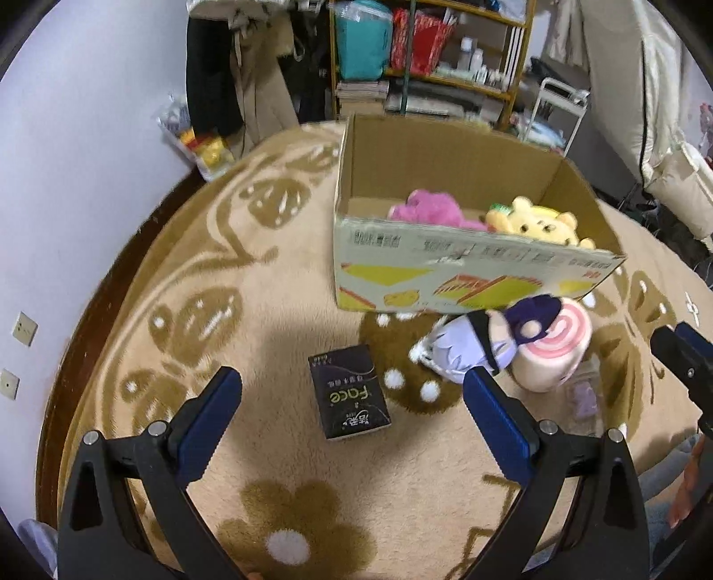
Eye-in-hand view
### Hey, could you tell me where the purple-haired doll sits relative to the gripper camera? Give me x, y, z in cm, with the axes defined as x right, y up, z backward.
(9.0, -3.6, -16.7)

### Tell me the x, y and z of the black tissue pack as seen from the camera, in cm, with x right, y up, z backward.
(-0.2, -7.4, -18.2)

